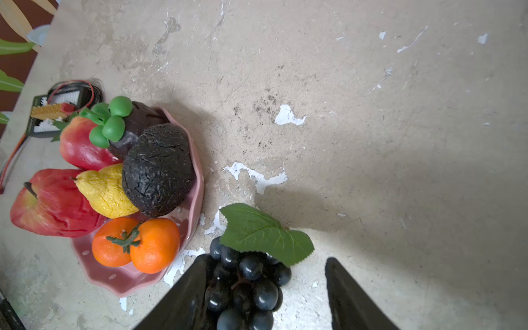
fingertips to the bumpy avocado at x=158, y=172 under 0.2 m? Return a boolean.
=> True
Check whether the pink bowl at x=123, y=278 sits less than 0.3 m away from the jaw tips. Return a boolean.
=> True
How far must I translate sideways so my jaws align with the leaf at x=253, y=231?
=> Left by 0.007 m.
